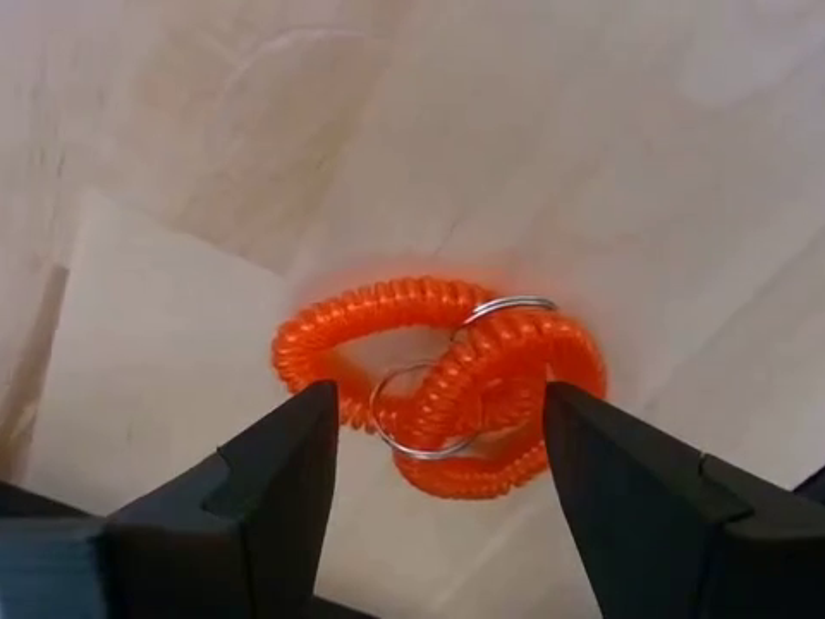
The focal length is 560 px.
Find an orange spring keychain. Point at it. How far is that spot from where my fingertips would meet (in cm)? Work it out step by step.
Where the fingertips would meet: at (451, 412), depth ~ 11.0 cm
Orange spring keychain: at (461, 430), depth ~ 13.3 cm
Ahead = object depth - fingertip depth = 13.3 - 11.0 = 2.3 cm
Right of the fingertips ~ 0.5 cm
Down from the fingertips ~ 0.9 cm
Distance = sqrt(ahead**2 + right**2 + down**2) = sqrt(2.3**2 + 0.5**2 + 0.9**2) = 2.5 cm
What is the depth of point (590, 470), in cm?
8.6
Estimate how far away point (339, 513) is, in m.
0.17
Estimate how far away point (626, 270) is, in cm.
12.3
